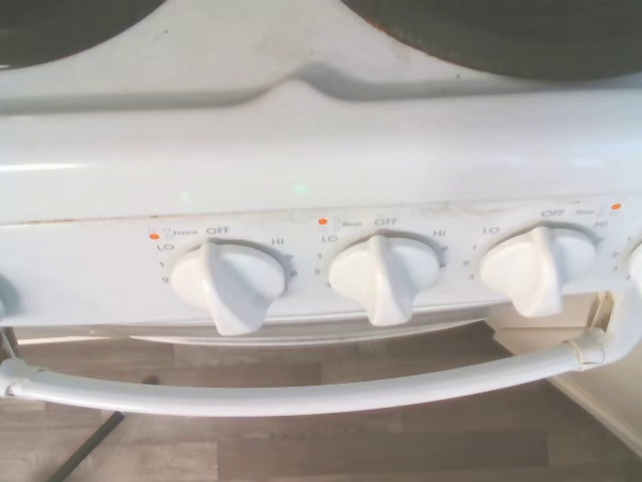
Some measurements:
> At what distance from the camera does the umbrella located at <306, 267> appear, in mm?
No umbrella visible
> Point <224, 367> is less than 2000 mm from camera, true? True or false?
True
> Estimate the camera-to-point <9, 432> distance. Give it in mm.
About 1093 mm
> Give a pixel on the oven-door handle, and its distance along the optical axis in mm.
<301, 392>, 354 mm
